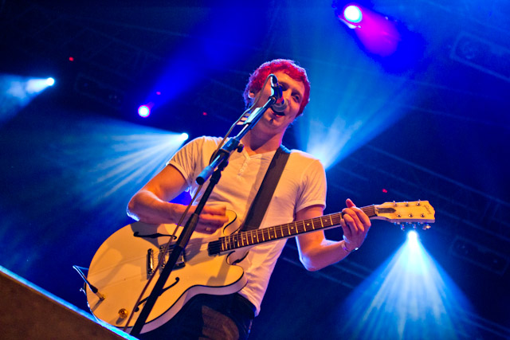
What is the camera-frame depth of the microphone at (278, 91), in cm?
261.3
